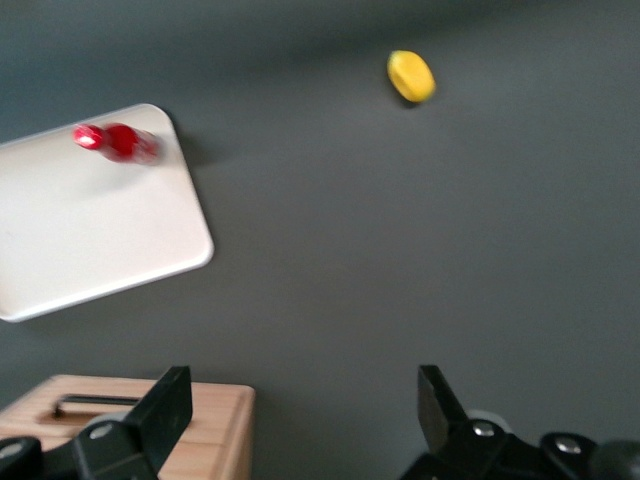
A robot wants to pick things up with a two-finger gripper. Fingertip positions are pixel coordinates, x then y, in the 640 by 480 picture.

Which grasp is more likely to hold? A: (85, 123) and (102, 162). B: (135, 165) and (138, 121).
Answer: A

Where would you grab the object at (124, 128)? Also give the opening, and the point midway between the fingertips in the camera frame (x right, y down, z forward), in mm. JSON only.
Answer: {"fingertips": [[107, 162], [108, 118]], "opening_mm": 56, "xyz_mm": [-278, -128, 491]}

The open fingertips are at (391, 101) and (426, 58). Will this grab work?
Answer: Yes

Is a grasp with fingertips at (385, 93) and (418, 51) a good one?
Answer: Yes

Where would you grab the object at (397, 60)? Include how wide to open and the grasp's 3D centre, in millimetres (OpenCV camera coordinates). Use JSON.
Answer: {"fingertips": [[390, 100], [425, 58]], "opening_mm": 86, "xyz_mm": [134, -258, 614]}

